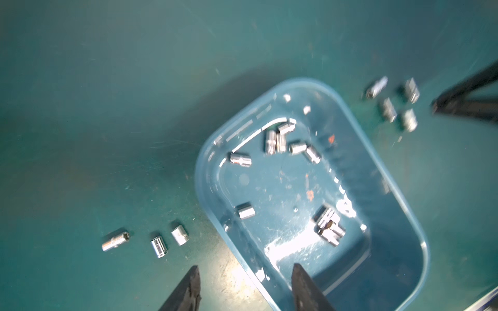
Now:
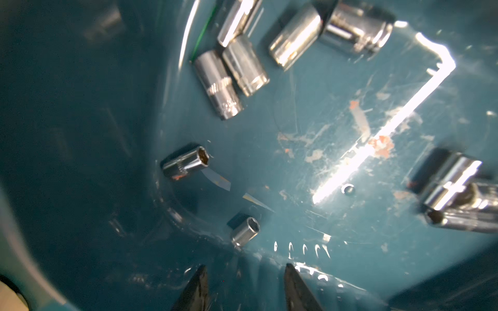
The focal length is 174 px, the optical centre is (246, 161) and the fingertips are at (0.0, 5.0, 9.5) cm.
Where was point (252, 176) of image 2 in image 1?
[261, 181]
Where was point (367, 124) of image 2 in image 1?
[308, 184]
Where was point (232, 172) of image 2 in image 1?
[253, 175]
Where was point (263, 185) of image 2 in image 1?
[264, 188]
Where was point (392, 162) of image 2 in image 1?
[312, 203]
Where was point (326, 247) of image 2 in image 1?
[275, 235]
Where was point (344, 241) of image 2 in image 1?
[284, 236]
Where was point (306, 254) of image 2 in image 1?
[265, 235]
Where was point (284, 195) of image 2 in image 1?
[270, 197]
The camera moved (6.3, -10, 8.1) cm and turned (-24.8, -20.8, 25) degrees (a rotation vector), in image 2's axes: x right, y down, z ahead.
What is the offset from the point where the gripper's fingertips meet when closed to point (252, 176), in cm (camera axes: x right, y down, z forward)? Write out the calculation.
Same point in image 1: (261, 181)
Lens distortion: small
Corrected for the turn = (261, 181) rotated by (24.8, 20.8, -25) degrees = (322, 77)
Shift in y = 77 - 176 = -99 px
Pixels from centre = 77 - 161 = -84 px
Depth = (focal length * move down - pixels from centre * move ahead) / shift = (174 * (-10) - (-84) * 8.1) / (-99) = (-1740 - (-680.4)) / (-99) = -1059.6 / (-99) = 10.7 cm
Right of the camera = (x - centre x) * depth / focal length = (252 - 246) * 10.7 / 174 = 0.4 cm
Down from the camera = (y - centre y) * depth / focal length = (176 - 161) * 10.7 / 174 = 0.9 cm
Offset = (right, down, depth) - fingertips = (0.4, 0.9, 10.7) - (0.0, 5.0, 9.5) = (0.4, -4.1, 1.2) cm
Between the fingers? no
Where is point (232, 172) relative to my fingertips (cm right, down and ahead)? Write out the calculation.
Same point in image 1: (253, 175)
Lens distortion: small
Corrected for the turn = (253, 175) rotated by (24.8, 20.8, -25) degrees = (310, 76)
Shift in y = 76 - 172 = -96 px
Pixels from centre = 76 - 161 = -85 px
Depth = (focal length * move down - pixels from centre * move ahead) / shift = (174 * (-10) - (-85) * 8.1) / (-96) = (-1740 - (-688.5)) / (-96) = -1051.5 / (-96) = 11.0 cm
Right of the camera = (x - centre x) * depth / focal length = (232 - 246) * 11.0 / 174 = -0.9 cm
Down from the camera = (y - centre y) * depth / focal length = (172 - 161) * 11.0 / 174 = 0.7 cm
Offset = (right, down, depth) - fingertips = (-0.9, 0.7, 11.0) - (0.0, 5.0, 9.5) = (-0.9, -4.3, 1.5) cm
Between the fingers? no
